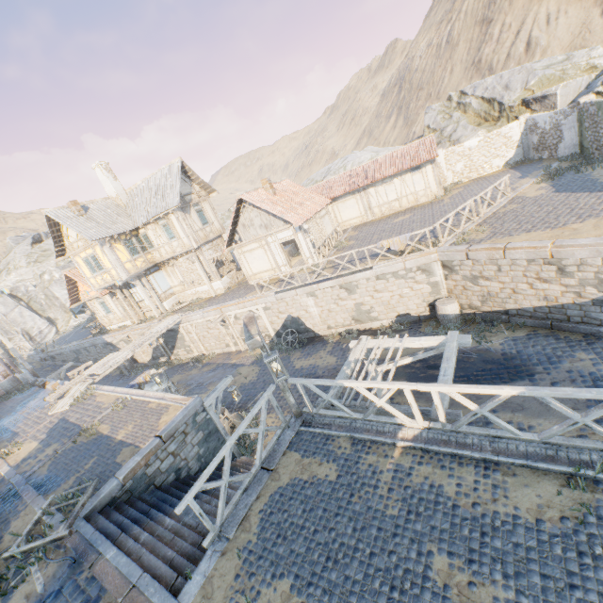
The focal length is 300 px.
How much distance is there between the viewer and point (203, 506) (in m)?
7.90

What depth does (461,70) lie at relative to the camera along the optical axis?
49.1 metres

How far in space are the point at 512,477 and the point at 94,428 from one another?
13366 millimetres

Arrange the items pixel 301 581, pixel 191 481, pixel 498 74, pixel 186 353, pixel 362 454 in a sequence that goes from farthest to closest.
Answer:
pixel 498 74, pixel 186 353, pixel 191 481, pixel 362 454, pixel 301 581

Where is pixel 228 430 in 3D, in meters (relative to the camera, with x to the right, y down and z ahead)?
(-3.01, 5.30, 12.41)

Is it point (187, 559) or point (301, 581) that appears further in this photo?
point (187, 559)

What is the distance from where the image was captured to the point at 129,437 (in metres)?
9.98

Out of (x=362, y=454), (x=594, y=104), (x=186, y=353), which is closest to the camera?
(x=362, y=454)

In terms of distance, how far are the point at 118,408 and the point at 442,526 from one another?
12200 millimetres

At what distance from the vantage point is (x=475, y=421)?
9.28m

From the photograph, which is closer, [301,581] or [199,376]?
[301,581]

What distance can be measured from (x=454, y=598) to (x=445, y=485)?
4.65 ft

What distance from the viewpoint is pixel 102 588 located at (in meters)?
5.56

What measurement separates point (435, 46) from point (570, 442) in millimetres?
77420

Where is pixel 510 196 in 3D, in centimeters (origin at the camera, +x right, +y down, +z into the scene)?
(1150, -579, 1661)

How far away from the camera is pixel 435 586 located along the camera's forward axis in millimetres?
3814

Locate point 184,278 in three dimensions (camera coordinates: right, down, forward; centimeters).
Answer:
(-965, -190, 2481)

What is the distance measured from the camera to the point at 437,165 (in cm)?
2317

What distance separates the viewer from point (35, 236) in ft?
188

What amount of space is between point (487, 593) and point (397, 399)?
7.84 meters

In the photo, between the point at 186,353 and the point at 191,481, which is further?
the point at 186,353

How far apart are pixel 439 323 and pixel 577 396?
10890 millimetres

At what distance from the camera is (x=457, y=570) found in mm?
3869
